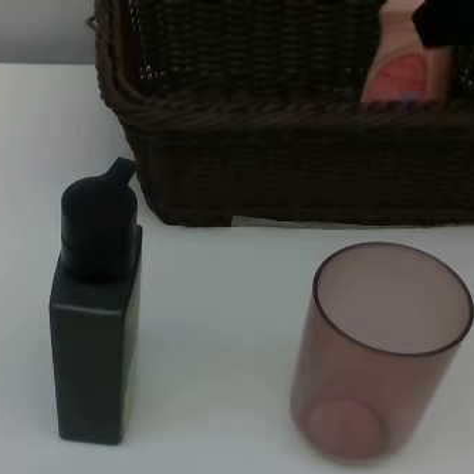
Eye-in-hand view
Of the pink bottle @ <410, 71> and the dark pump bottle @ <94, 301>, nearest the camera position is the dark pump bottle.
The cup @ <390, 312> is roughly 64 mm across.
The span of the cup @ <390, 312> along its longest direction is 106 mm.
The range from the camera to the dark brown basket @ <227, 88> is 642 mm.
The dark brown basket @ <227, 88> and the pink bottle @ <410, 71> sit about 159 mm from each other.
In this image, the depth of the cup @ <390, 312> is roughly 411 mm.
